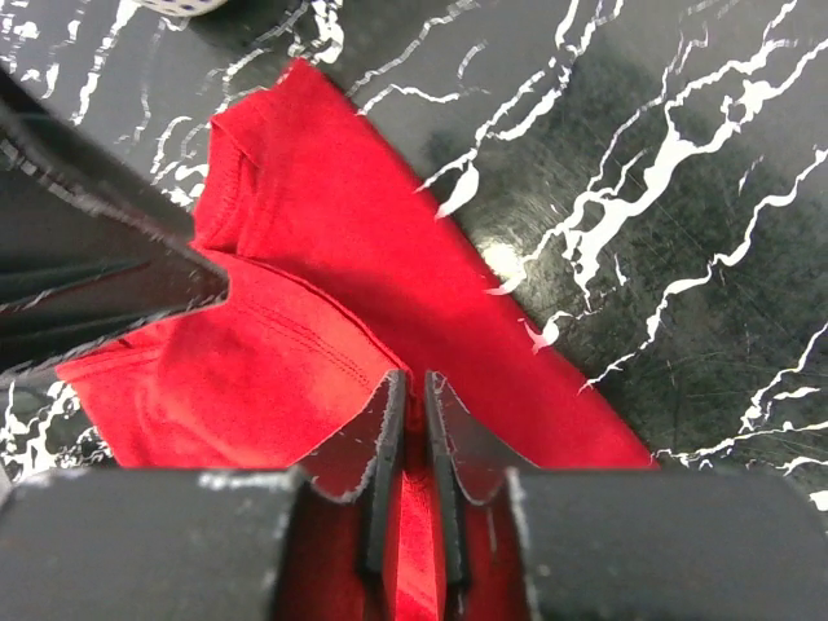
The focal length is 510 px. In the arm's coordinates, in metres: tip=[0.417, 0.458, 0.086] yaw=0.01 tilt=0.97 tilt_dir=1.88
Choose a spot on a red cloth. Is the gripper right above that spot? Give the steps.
Red cloth: pixel (312, 210)
Going straight down, the gripper lands at: (473, 368)
Gap right in the image: about -0.076 m
Gap up in the image: about 0.072 m
Image right, in the arm's axes = (cos(yaw), sin(yaw)) = (cos(0.01), sin(0.01)) = (1.000, 0.010)
Image up, in the arm's axes = (-sin(yaw), cos(yaw)) = (-0.010, 1.000)
Move = gap right * image right + gap up * image up = -0.076 * (1.000, 0.010) + 0.072 * (-0.010, 1.000) = (-0.077, 0.071) m
Target = tip + move = (0.417, 0.458) + (-0.077, 0.071) = (0.340, 0.529) m
Distance to move = sqrt((-0.077)^2 + 0.071^2) = 0.105 m
Lined up (within 0.02 m)? 0.105 >= 0.02, so no
